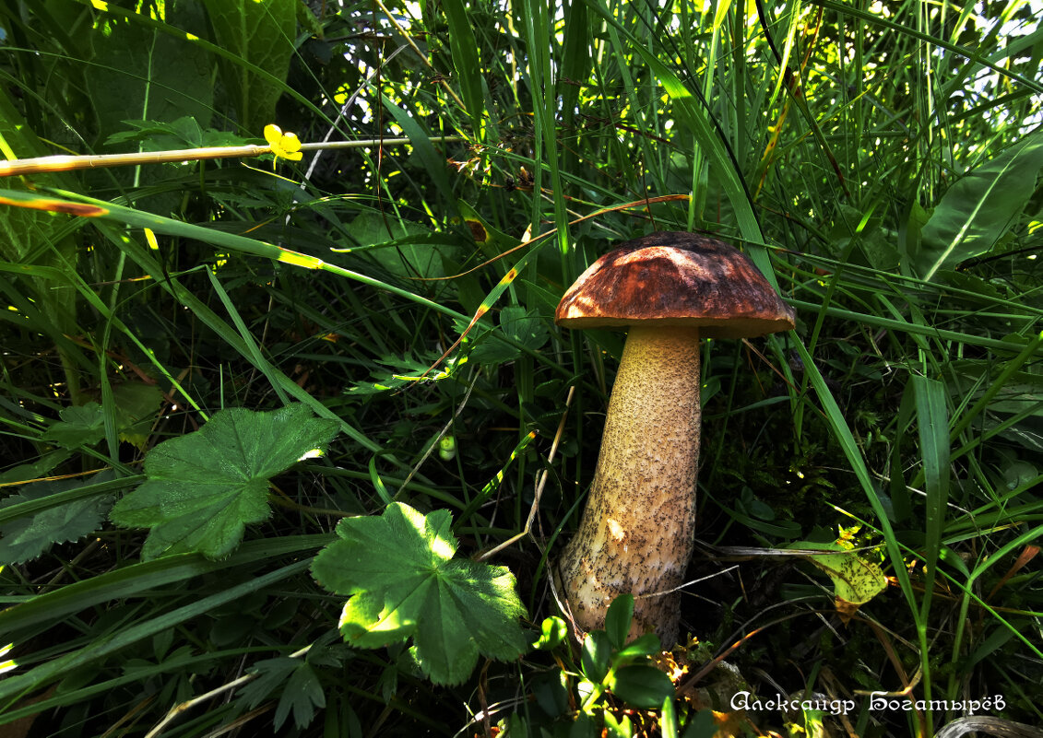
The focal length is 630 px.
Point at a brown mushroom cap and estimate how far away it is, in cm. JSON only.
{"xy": [676, 288], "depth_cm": 20.5}
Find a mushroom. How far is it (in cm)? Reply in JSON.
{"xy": [655, 414], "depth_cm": 23.8}
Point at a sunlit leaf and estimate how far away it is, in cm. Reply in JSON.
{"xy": [218, 479], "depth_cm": 19.8}
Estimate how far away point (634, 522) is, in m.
0.23
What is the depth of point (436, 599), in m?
0.17
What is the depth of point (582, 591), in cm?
23.9
